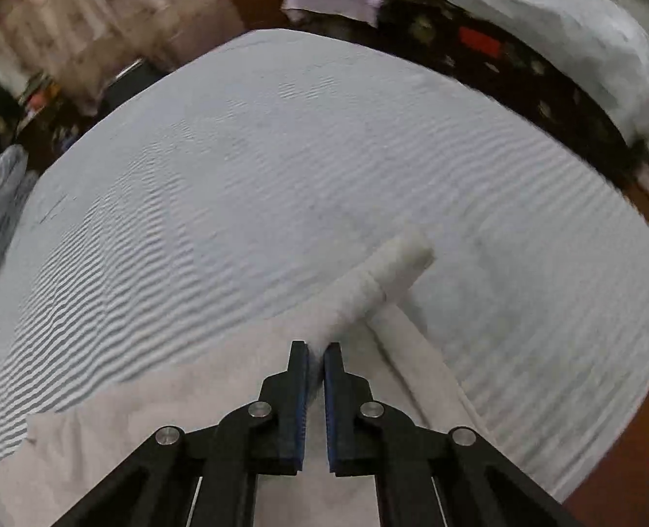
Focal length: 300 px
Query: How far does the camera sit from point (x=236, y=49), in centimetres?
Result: 90.1 cm
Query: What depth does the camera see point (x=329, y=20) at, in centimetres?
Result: 191.7 cm
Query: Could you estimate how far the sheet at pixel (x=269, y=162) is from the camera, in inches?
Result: 16.0 in
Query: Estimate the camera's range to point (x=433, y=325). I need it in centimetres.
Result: 23.5 cm
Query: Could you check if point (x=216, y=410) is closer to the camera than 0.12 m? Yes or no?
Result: No
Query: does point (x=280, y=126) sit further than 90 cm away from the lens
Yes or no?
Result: No
